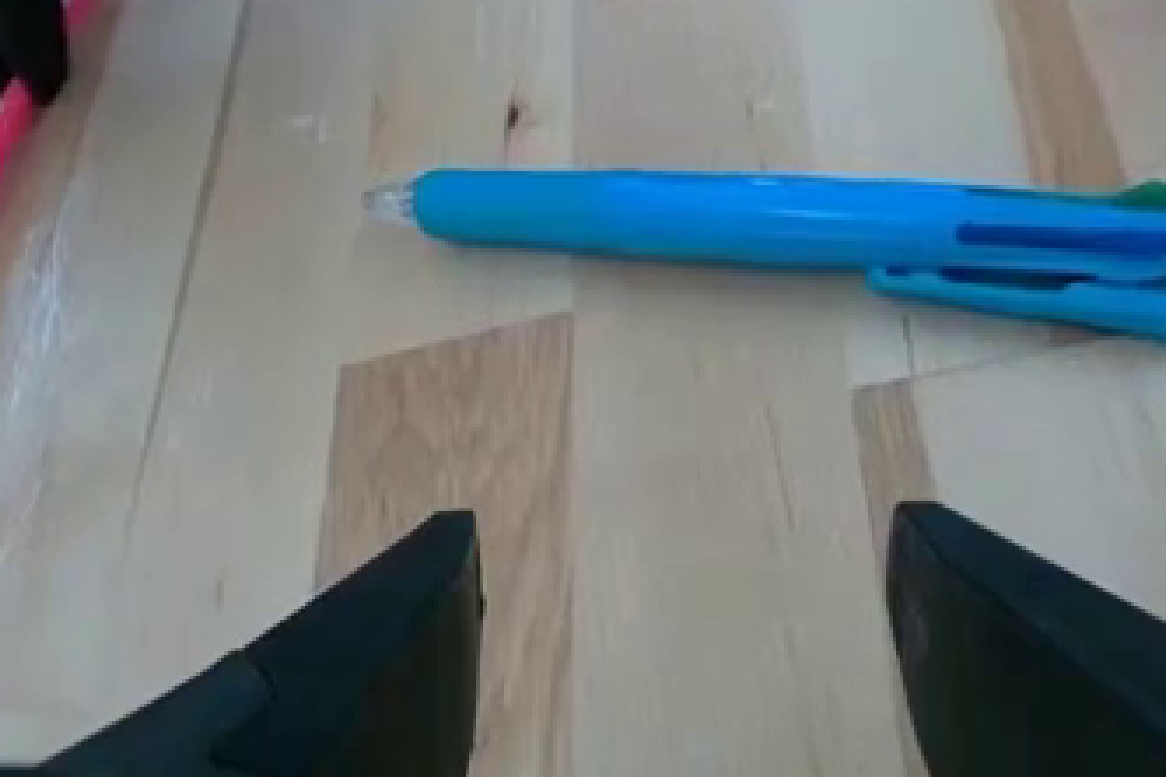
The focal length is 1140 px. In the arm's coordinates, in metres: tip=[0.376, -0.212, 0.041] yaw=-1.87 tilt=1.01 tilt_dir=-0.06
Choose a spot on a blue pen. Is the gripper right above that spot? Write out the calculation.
Blue pen: pixel (1031, 253)
Spot straight below the gripper: (798, 708)
Error right in the image ≈ 0.041 m
Error up in the image ≈ 0.053 m
Image right, in the arm's axes = (cos(yaw), sin(yaw)) = (cos(-1.87), sin(-1.87)) = (-0.295, -0.956)
Image up, in the arm's axes = (-sin(yaw), cos(yaw)) = (0.956, -0.295)
Move = error right · image right + error up · image up = 0.041 · (-0.295, -0.956) + 0.053 · (0.956, -0.295) = (0.039, -0.055) m
New position = tip + move = (0.376, -0.212) + (0.039, -0.055) = (0.415, -0.267) m
Length of the move = √(0.039² + (-0.055)²) = 0.067 m
Lined up (within 0.02 m)? 0.067 ≥ 0.02, so no
